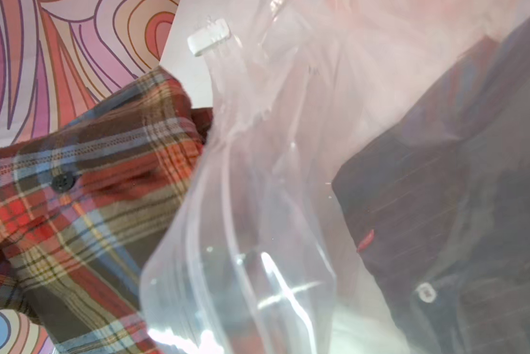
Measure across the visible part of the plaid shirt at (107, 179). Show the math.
True span: about 18.6 cm
Opposite edges: (30, 320), (167, 72)
Apparent span = sqrt((167 - 30)^2 + (320 - 72)^2) = 283 px
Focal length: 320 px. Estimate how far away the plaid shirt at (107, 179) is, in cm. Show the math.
Distance from the camera = focal length * true span / apparent span = 320 * 18.6 / 283 = 21.0 cm
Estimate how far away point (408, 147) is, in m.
0.252
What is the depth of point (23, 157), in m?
0.198
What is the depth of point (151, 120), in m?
0.201
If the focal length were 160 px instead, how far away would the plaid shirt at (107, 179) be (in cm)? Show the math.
Distance from the camera = focal length * true span / apparent span = 160 * 18.6 / 283 = 10.5 cm
